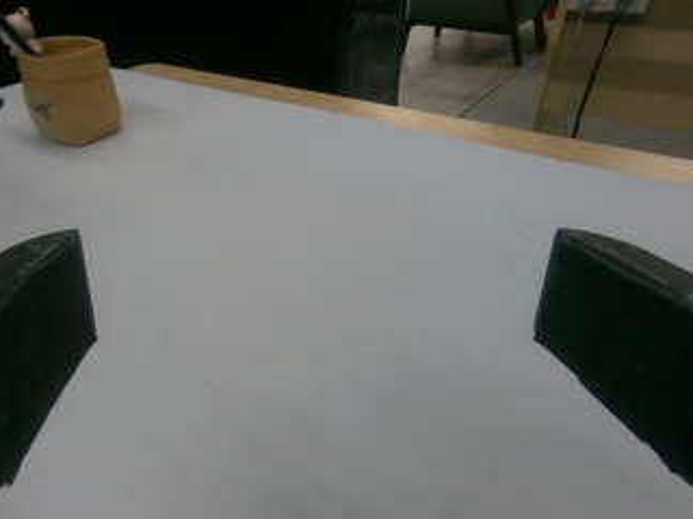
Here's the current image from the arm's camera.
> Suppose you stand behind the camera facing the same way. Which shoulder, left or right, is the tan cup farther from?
right
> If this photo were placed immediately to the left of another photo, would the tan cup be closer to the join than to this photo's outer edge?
no
